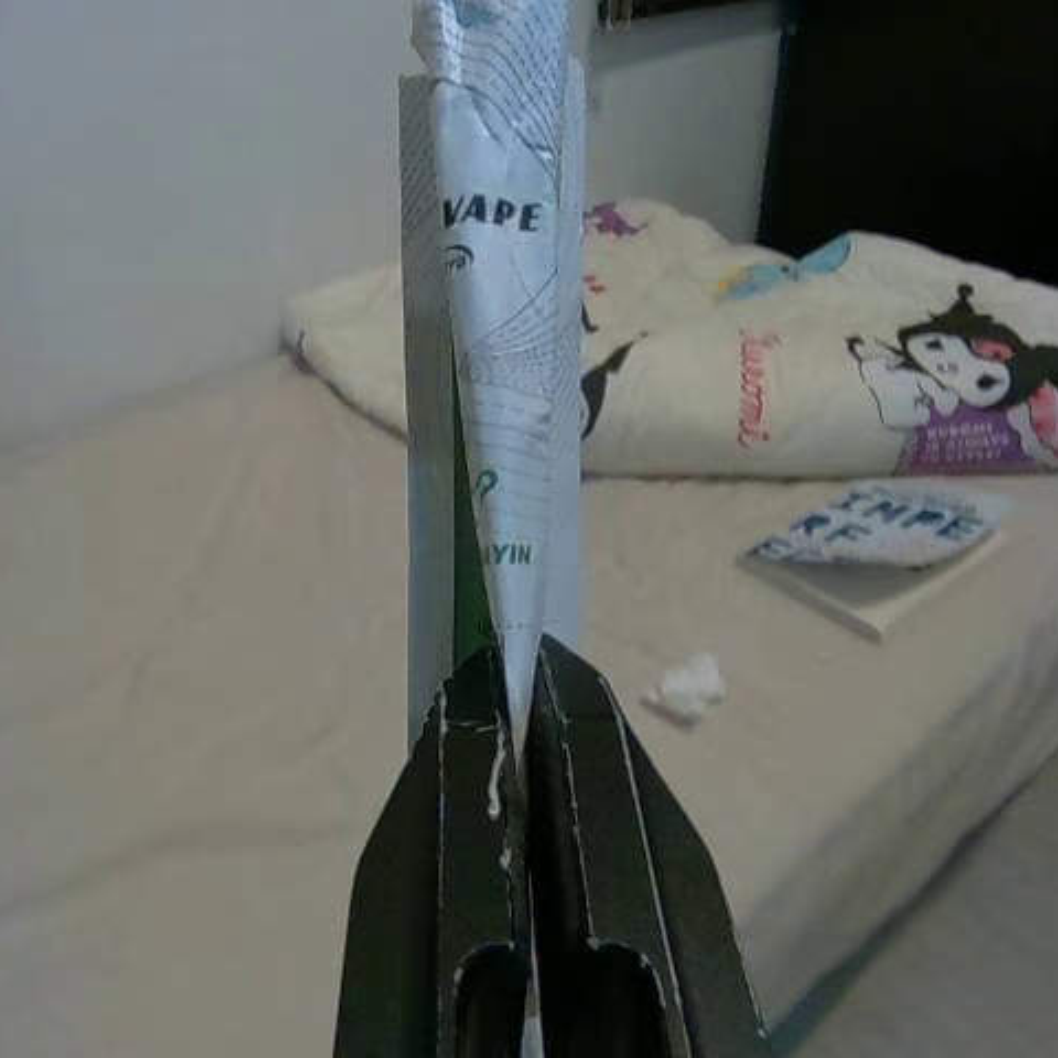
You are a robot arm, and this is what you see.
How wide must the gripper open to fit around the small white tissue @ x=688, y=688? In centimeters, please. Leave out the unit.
4.1
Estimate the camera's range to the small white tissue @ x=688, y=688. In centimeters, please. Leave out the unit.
67.2
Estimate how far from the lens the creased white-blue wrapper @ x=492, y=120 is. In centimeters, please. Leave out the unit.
10.6
